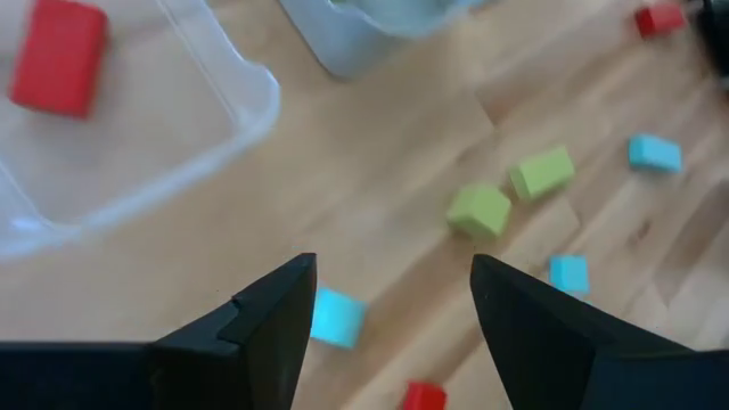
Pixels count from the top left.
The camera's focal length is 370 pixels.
(1) To decrease the gap between the teal cube @ <567, 265> and the teal block @ <340, 311> by moving only the teal cube @ <567, 265>, do I sweep it left or right in the image?
Solution: left
(2) Should a planner that only sees the left half of the picture be able to grasp the teal cube @ <567, 265>?
Solution: no
